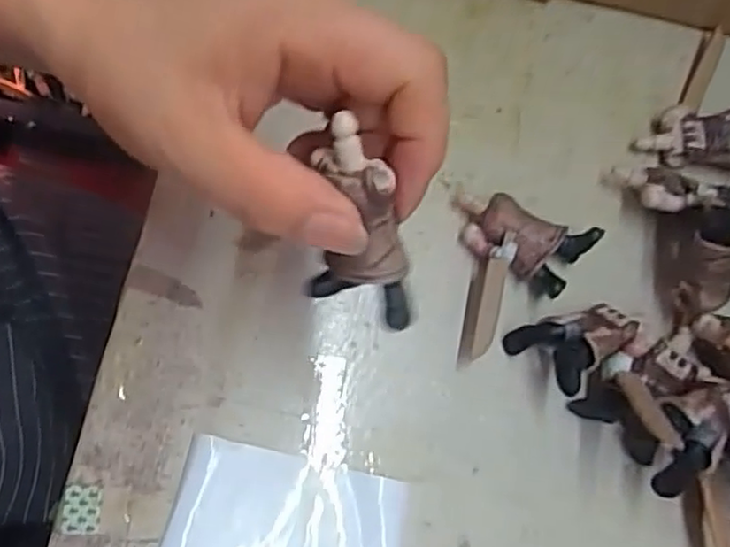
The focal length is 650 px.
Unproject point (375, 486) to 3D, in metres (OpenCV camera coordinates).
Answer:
(0.003, 0.088, 0.271)

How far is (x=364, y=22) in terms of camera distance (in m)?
0.17

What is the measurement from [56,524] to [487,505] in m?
0.18

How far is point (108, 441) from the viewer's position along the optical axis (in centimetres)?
25.8

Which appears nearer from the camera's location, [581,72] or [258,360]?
[258,360]

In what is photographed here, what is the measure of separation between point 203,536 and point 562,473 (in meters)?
0.15

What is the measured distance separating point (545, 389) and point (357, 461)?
89 mm

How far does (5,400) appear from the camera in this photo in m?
0.36

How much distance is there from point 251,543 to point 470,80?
0.791ft

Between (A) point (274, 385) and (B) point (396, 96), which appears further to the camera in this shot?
(A) point (274, 385)

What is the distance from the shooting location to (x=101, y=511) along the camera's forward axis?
0.25 m

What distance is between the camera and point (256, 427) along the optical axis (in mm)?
272

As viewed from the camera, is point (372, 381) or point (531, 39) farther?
point (531, 39)

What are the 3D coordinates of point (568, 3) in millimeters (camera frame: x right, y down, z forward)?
(99, -137, 364)

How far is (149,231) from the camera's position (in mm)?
285

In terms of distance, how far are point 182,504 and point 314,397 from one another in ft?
0.23

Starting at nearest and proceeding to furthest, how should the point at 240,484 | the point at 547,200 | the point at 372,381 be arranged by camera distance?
the point at 240,484 < the point at 372,381 < the point at 547,200

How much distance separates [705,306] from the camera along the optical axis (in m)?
0.30

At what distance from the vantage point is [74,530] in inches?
9.58

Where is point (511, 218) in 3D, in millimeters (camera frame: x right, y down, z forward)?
(62, -24, 307)

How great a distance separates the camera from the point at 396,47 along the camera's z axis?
0.17 meters

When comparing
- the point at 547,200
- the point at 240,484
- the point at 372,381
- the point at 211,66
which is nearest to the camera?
the point at 211,66

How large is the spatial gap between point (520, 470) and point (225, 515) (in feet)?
0.41
